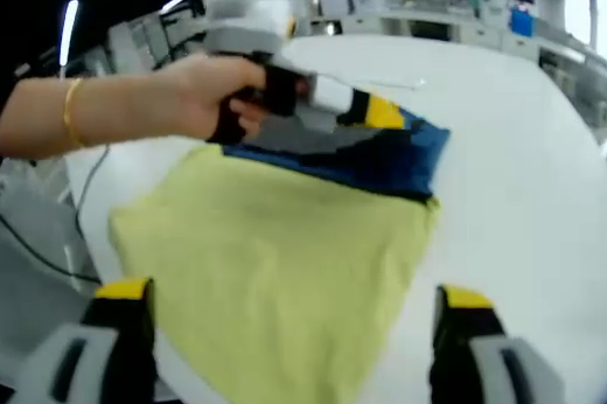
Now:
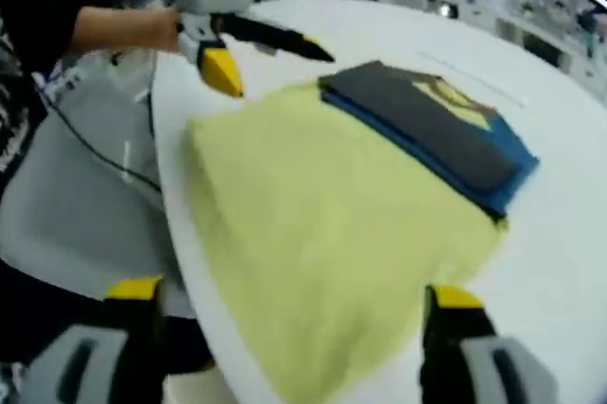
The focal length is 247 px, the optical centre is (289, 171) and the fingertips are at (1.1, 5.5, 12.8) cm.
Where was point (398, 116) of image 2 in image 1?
[298, 146]
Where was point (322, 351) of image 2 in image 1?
[305, 381]
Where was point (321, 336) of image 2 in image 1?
[298, 368]
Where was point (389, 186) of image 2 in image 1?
[306, 214]
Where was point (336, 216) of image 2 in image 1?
[266, 258]
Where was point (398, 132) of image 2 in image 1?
[302, 161]
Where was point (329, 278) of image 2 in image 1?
[281, 315]
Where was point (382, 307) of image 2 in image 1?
[341, 326]
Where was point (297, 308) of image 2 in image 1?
[260, 352]
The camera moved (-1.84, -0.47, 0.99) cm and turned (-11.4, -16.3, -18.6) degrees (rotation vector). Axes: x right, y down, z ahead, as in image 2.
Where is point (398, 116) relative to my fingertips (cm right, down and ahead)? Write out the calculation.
Same point in image 1: (298, 146)
Lens distortion: small
Corrected for the turn = (298, 146) rotated by (11.4, 16.3, 18.6) degrees = (389, 109)
Disparity in x = 389 − 398 = -9 px, too small to triangulate
Estimated depth ≈ 29.8 cm
Right of the camera ≈ 14.4 cm
Down from the camera ≈ -7.3 cm
Offset = (right, down, depth) − fingertips = (14.4, -7.3, 29.8) − (1.1, 5.5, 12.8) = (13.3, -12.8, 17.0) cm
Between the fingers? no
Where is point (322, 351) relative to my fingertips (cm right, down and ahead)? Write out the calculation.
Same point in image 1: (305, 381)
Lens distortion: too large to triangulate
Estimated depth ≈ 13.5 cm
Right of the camera ≈ 2.3 cm
Down from the camera ≈ 12.4 cm
Offset = (right, down, depth) − fingertips = (2.3, 12.4, 13.5) − (1.1, 5.5, 12.8) = (1.2, 6.9, 0.7) cm
Between the fingers? no
